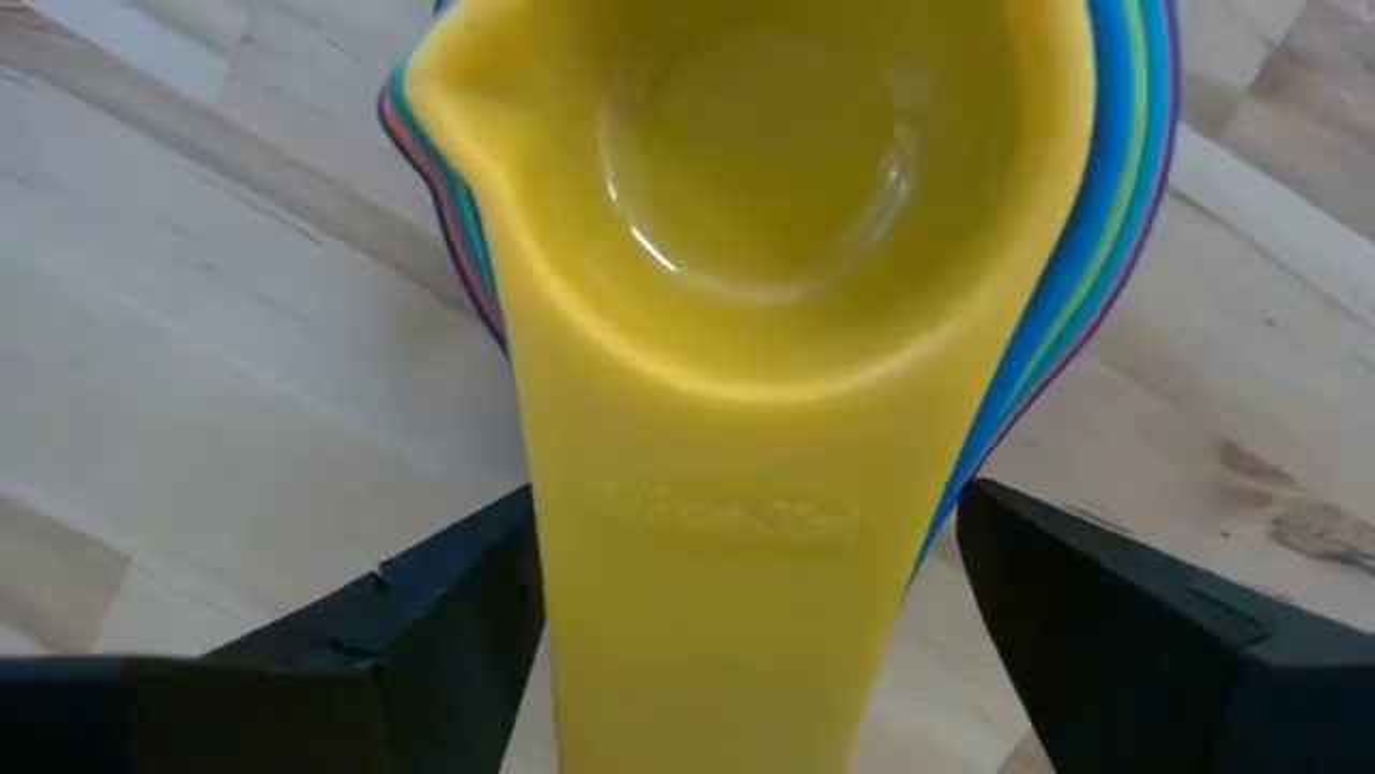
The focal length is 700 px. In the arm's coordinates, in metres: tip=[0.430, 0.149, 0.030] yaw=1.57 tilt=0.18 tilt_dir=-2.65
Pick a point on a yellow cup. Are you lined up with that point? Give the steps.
Yellow cup: at (770, 173)
Spot straight below the gripper: (768, 507)
Gap right in the image ≈ -0.001 m
Gap up in the image ≈ 0.048 m
Image right, in the arm's axes = (cos(yaw), sin(yaw)) = (cos(1.57), sin(1.57)) = (0.001, 1.000)
Image up, in the arm's axes = (-sin(yaw), cos(yaw)) = (-1.000, 0.001)
Move = gap right × image right + gap up × image up = -0.001 × (0.001, 1.000) + 0.048 × (-1.000, 0.001) = (-0.048, -0.001) m
Target = tip + move = (0.430, 0.149) + (-0.048, -0.001) = (0.382, 0.148) m
Length of the move = √((-0.048)² + (-0.001)²) = 0.048 m
Lined up (within 0.02 m)? 0.048 ≥ 0.02, so no
